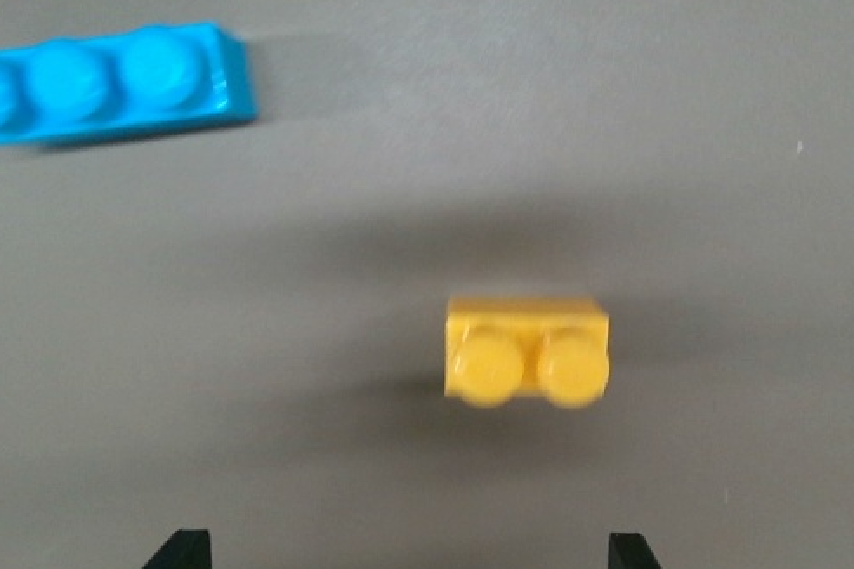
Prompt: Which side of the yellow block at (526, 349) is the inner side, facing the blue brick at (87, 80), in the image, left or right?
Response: Left.

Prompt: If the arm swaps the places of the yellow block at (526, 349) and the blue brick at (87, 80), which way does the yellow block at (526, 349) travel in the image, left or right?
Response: Left.

